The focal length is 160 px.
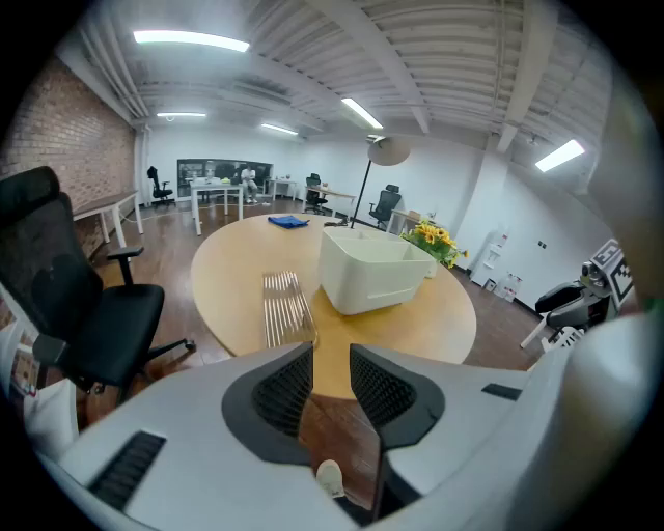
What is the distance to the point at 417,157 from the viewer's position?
2.765 metres

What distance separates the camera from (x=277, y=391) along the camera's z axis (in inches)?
2.48

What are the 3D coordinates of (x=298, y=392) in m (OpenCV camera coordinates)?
(-0.021, 0.081, 0.078)

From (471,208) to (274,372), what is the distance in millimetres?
3551

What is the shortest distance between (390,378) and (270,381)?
57mm

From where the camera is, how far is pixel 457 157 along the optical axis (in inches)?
88.74

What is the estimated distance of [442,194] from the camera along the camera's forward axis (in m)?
2.651

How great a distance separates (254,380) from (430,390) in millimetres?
72

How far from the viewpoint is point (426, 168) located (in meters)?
2.716

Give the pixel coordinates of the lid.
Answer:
(286, 306)

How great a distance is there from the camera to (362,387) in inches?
3.40

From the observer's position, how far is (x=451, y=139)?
7.246ft

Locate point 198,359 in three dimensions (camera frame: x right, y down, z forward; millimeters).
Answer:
(-718, 532, 607)

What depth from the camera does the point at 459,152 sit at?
219.8 centimetres
